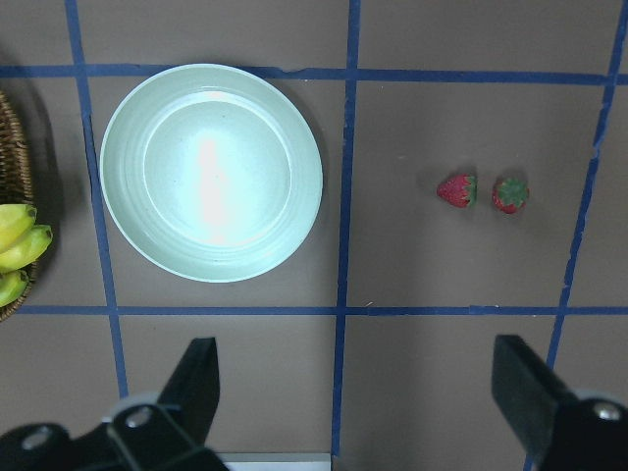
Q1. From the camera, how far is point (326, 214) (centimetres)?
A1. 45.1 cm

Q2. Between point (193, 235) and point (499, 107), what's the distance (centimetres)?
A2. 31.2 cm

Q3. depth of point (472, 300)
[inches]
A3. 19.2 in

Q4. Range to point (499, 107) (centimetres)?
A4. 42.3 cm

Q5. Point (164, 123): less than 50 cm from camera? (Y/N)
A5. Y

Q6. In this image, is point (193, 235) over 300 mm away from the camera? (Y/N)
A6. Y

